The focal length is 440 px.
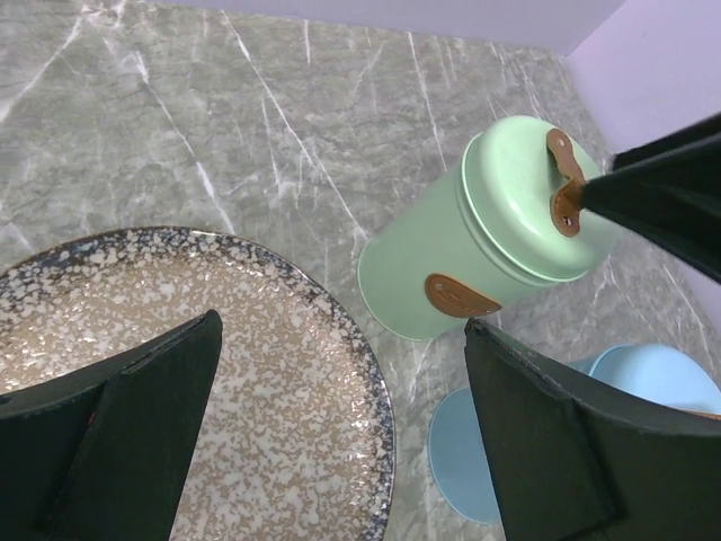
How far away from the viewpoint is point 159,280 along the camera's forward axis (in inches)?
11.43

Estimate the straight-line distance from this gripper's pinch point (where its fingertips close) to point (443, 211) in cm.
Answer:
15.5

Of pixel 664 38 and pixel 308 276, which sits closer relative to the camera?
pixel 308 276

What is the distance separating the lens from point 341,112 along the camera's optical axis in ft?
1.45

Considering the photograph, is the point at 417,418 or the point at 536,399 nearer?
the point at 536,399

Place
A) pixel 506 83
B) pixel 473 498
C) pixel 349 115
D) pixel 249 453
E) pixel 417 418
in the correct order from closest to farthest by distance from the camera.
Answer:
pixel 249 453 → pixel 473 498 → pixel 417 418 → pixel 349 115 → pixel 506 83

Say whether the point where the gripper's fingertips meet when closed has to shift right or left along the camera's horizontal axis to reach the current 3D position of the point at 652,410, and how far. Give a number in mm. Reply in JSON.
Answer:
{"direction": "right", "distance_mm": 56}

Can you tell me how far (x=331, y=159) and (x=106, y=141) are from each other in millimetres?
185

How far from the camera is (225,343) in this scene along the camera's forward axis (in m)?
0.30

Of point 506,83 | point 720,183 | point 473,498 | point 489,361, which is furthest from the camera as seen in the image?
point 506,83

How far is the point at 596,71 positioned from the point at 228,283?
740 mm

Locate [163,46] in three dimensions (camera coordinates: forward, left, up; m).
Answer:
(0.374, 0.167, 0.194)

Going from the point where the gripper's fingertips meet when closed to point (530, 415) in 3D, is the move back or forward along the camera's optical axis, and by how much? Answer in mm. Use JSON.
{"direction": "back", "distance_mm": 57}

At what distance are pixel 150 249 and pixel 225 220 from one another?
6.7cm

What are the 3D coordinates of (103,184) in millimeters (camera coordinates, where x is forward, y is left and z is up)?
(306, 179, 62)

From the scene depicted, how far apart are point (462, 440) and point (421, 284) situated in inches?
4.58

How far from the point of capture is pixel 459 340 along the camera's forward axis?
40.2 centimetres

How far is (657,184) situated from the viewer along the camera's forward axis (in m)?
0.19

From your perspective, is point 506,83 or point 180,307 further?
point 506,83

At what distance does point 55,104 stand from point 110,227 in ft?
0.34

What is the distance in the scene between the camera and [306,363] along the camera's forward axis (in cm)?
31.7

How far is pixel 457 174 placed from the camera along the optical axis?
0.27 meters

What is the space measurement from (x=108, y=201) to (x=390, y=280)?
0.21 metres

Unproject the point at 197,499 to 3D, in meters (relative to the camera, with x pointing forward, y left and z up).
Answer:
(0.254, 0.094, -0.132)

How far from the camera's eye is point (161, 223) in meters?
0.32

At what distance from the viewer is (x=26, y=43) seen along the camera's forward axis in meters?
0.32

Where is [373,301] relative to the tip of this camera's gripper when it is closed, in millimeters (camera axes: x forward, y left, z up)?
(213, -18, -5)
